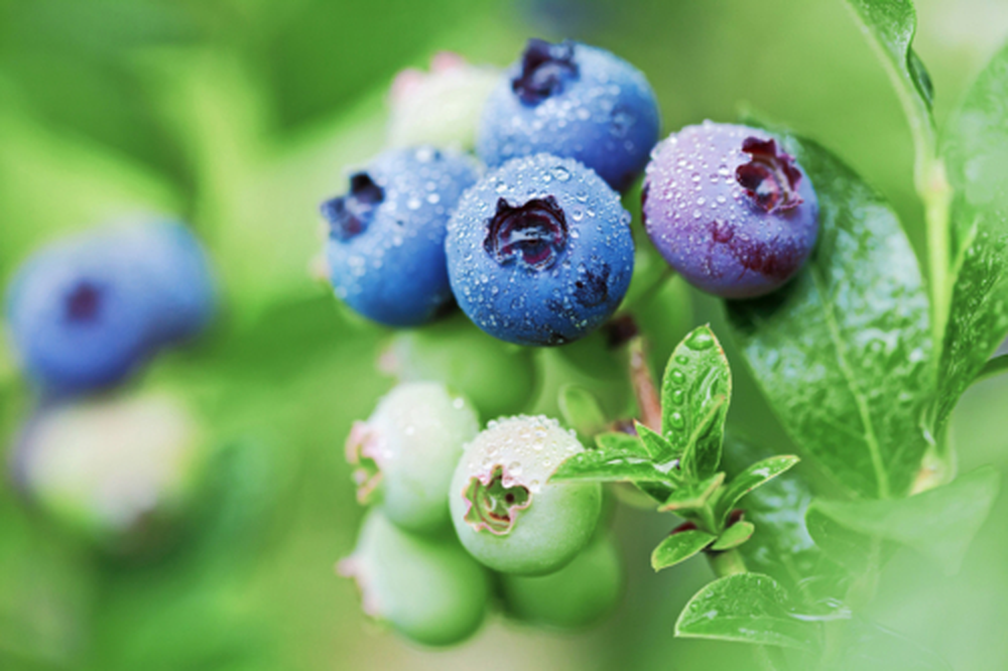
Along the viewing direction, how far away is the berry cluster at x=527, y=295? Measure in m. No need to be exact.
The berry cluster at x=527, y=295 sits 0.10 meters from the camera.
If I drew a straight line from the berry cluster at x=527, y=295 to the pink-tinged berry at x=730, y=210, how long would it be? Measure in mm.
Going straight from the berry cluster at x=527, y=295 to the pink-tinged berry at x=730, y=210 covers 17 millimeters.
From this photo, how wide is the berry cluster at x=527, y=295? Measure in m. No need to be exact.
The breadth of the berry cluster at x=527, y=295 is about 0.03 meters.
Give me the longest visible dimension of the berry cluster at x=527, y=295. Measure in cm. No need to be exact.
Taking its longest dimension, the berry cluster at x=527, y=295 measures about 5 centimeters.
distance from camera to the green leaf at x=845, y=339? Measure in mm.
The depth of the green leaf at x=845, y=339 is 109 millimeters.
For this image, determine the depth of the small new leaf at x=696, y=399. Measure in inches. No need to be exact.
From the lens, the small new leaf at x=696, y=399 is about 4 inches away.
